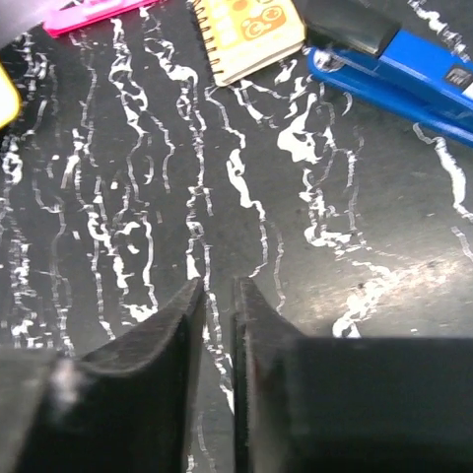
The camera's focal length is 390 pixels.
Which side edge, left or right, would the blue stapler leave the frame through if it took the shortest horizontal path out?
right
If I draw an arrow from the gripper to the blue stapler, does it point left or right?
right
